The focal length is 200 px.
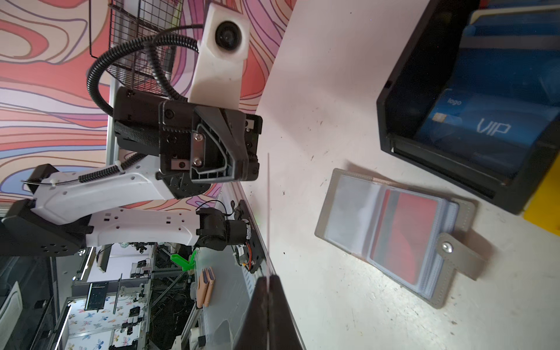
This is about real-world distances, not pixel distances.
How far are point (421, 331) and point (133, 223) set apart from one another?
0.467m

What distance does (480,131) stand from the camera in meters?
0.187

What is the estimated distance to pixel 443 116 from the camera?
0.698 feet

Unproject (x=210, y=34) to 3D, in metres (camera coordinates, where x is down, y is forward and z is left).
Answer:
(-0.107, 0.160, 0.049)

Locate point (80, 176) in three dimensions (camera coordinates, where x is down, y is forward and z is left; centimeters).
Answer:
(0.3, 29.0, 28.2)

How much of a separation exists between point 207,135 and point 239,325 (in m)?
0.531

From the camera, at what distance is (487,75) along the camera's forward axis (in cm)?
18.3

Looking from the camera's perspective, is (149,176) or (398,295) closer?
(398,295)

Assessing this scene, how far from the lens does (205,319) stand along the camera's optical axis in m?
0.738

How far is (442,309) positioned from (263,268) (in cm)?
34.4

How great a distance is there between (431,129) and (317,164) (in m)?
0.178

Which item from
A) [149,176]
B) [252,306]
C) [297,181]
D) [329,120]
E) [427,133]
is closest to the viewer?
[252,306]

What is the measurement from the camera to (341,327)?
28.2 cm

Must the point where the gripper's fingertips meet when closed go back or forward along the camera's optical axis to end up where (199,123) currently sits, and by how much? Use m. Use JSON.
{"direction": "forward", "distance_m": 0.081}

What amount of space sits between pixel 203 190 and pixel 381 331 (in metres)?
0.308

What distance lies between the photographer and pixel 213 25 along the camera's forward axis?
15.8 cm

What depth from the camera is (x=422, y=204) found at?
0.713 feet

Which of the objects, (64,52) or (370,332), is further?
(64,52)

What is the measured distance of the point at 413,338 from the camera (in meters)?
0.211

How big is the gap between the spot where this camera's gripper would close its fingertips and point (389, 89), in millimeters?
199

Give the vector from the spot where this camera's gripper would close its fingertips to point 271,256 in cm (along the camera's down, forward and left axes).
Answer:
(12.5, 35.7, 0.0)

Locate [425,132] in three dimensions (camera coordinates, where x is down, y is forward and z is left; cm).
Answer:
(-4.5, 22.4, -17.7)

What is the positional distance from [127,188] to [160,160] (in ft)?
0.480

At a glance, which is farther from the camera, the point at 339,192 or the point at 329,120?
the point at 329,120

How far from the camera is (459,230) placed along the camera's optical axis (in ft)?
0.633

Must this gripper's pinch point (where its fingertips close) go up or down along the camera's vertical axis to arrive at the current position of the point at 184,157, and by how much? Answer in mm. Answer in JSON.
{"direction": "up", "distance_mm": 67}

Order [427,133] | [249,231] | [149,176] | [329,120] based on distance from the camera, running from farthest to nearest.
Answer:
[249,231] → [329,120] → [149,176] → [427,133]
